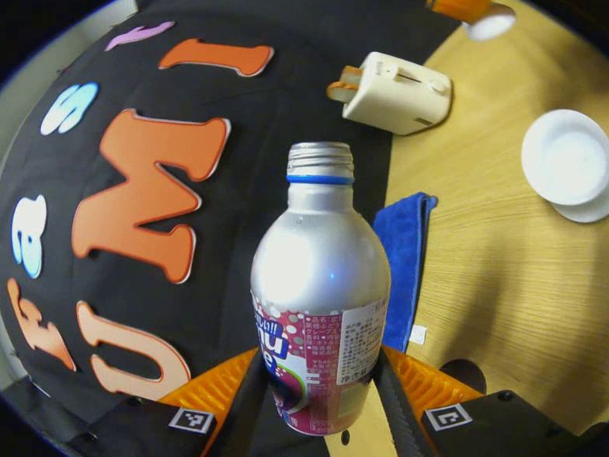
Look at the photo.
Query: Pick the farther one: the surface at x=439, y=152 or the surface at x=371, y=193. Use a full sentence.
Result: From the camera's viewpoint, the farther of the surface at x=439, y=152 and the surface at x=371, y=193 is the surface at x=371, y=193.
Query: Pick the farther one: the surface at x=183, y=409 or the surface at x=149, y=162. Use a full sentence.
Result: From the camera's viewpoint, the farther of the surface at x=183, y=409 and the surface at x=149, y=162 is the surface at x=149, y=162.
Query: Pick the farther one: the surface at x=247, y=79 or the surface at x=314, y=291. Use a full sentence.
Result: From the camera's viewpoint, the farther of the surface at x=247, y=79 and the surface at x=314, y=291 is the surface at x=247, y=79.
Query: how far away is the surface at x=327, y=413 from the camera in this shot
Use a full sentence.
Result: Seen from the camera, the surface at x=327, y=413 lies at a depth of 9.6 cm.
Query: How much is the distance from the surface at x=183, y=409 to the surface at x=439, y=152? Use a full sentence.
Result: The real-world distance between the surface at x=183, y=409 and the surface at x=439, y=152 is approximately 39.7 cm.
